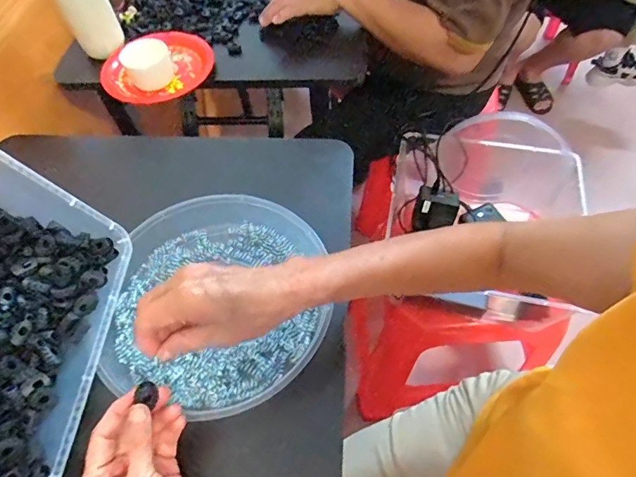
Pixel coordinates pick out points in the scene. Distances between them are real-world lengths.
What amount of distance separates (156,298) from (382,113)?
0.768 meters

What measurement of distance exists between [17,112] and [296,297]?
0.600 m

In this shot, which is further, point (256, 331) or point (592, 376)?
point (256, 331)

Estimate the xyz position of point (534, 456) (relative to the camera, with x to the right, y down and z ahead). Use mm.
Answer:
(148, 149, 296)

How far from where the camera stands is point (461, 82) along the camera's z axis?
0.870 metres

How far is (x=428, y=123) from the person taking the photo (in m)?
0.956

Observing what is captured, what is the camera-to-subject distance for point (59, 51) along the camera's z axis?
71.3 cm

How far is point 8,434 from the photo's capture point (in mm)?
338

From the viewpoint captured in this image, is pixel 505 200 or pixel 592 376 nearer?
pixel 592 376

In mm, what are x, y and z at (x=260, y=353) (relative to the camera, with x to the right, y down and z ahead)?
(-55, 111, 419)

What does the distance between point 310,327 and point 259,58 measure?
0.511 metres

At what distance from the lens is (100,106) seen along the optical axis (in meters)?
0.747

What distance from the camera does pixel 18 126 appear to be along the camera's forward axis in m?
0.657

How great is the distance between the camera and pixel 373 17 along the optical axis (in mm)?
704

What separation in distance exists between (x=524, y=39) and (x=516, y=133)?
3.211ft

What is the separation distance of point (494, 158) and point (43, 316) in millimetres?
752

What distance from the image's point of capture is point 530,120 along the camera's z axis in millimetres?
678

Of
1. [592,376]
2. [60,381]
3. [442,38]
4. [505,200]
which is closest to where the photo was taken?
[592,376]

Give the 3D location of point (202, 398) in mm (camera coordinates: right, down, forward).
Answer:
(-106, 146, 396)

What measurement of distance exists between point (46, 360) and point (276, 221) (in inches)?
10.01

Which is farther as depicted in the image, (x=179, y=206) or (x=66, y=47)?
(x=66, y=47)

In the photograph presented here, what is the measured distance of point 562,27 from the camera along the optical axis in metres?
1.490

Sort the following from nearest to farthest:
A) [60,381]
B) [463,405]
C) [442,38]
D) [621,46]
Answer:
[60,381] < [463,405] < [442,38] < [621,46]
